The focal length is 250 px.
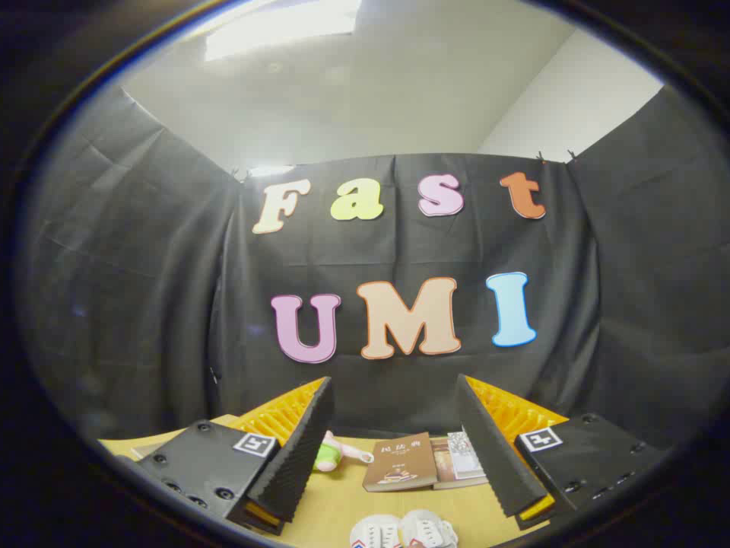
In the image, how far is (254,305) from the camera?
1.042 meters

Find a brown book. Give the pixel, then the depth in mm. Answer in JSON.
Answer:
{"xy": [400, 462], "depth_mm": 432}

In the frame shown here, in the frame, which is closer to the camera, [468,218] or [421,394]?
[421,394]

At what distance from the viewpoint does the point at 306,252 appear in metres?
1.070

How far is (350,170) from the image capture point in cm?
118.0

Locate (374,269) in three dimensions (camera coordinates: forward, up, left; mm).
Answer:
(980, 23, -36)

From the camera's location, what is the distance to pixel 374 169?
45.23 inches

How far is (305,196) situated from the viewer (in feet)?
3.867

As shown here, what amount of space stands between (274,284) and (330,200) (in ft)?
1.669

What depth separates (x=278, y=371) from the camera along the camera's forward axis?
0.930 meters

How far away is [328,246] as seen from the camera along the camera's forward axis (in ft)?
3.463

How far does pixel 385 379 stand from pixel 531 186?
1.189 meters

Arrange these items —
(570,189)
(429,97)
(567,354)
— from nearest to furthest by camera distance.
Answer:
(567,354)
(570,189)
(429,97)

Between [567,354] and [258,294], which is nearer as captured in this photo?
[567,354]

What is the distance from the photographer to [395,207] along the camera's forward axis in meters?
1.052

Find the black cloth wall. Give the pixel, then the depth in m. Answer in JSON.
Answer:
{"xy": [400, 251], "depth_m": 0.984}

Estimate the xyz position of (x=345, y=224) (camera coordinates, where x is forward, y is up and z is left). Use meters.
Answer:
(1.074, 0.250, 0.088)

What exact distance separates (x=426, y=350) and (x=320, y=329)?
0.416m

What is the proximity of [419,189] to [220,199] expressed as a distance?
103.4cm

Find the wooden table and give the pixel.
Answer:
[339,502]
